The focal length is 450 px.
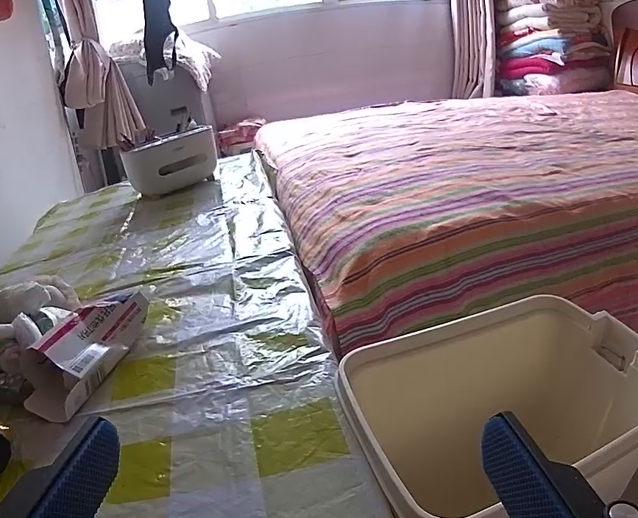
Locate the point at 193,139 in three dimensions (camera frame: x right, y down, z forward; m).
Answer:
(-0.262, -0.257, 0.914)

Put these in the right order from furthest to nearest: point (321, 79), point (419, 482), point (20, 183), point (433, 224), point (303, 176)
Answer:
point (321, 79) → point (20, 183) → point (303, 176) → point (433, 224) → point (419, 482)

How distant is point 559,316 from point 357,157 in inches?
25.88

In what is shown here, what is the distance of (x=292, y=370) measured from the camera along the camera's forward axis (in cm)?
33.0

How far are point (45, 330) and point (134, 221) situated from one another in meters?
0.459

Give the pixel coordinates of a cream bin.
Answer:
[511,403]

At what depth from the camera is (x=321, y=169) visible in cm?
88.4

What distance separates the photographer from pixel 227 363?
0.349 metres

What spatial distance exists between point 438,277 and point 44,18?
6.110 ft

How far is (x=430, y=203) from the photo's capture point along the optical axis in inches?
23.81

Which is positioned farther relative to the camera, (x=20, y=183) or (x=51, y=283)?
(x=20, y=183)

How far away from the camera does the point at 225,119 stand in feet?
9.031

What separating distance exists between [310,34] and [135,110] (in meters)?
1.337

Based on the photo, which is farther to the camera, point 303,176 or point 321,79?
point 321,79

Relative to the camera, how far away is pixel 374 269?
1.660 ft

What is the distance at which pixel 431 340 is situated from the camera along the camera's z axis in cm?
33.7

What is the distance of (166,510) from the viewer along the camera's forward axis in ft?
0.718

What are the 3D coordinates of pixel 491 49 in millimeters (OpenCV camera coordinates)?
(1122, -1374, 2568)
